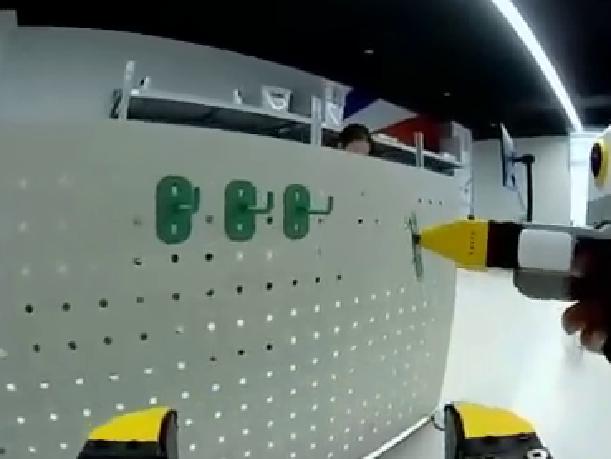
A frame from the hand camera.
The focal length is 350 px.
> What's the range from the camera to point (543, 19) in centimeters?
224.0 centimetres.
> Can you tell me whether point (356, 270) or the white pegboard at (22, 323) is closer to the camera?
The white pegboard at (22, 323).
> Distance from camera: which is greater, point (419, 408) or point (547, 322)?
Point (547, 322).
